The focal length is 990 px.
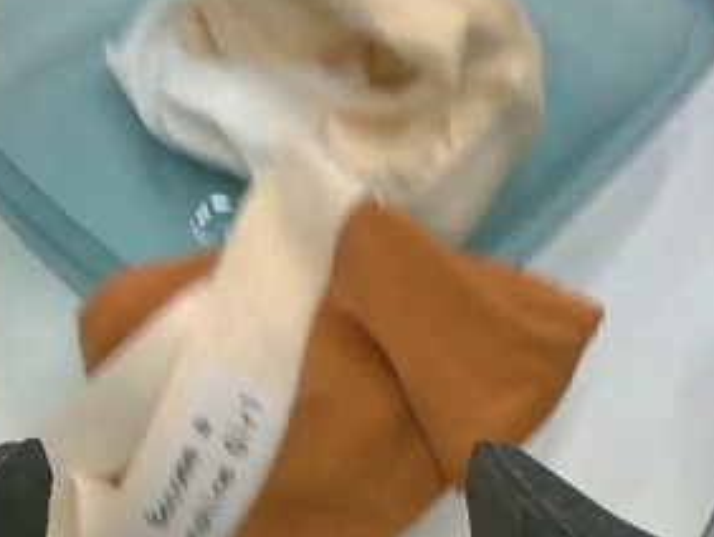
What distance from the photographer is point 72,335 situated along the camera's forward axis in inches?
15.00

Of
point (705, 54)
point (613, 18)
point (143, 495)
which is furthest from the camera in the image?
point (613, 18)

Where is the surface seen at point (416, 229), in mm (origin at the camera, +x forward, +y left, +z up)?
(299, -17, 11)

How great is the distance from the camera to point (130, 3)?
491 millimetres

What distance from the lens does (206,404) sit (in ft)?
0.905

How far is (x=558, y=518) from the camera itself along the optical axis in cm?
10.7

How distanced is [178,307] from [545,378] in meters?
0.111

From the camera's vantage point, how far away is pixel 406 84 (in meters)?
0.425

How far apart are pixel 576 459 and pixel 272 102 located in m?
0.194

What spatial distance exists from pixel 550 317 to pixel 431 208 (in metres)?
0.138

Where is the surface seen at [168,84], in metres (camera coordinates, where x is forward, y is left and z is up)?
(0.424, 0.080, 0.077)

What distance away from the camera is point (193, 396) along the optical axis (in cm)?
27.6

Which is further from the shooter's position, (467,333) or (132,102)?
(132,102)

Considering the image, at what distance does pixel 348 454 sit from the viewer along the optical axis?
0.939ft

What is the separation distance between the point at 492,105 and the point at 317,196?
0.148 m

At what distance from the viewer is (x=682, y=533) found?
39.3 centimetres

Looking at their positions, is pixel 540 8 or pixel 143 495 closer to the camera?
pixel 143 495

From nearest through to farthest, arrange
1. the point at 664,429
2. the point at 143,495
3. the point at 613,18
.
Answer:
1. the point at 143,495
2. the point at 664,429
3. the point at 613,18

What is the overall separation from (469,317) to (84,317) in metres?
0.116

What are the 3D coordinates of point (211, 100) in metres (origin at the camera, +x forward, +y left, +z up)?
(0.417, 0.061, 0.070)

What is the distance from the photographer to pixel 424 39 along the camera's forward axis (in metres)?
0.400

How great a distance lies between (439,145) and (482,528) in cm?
30.2

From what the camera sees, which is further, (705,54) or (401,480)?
(705,54)
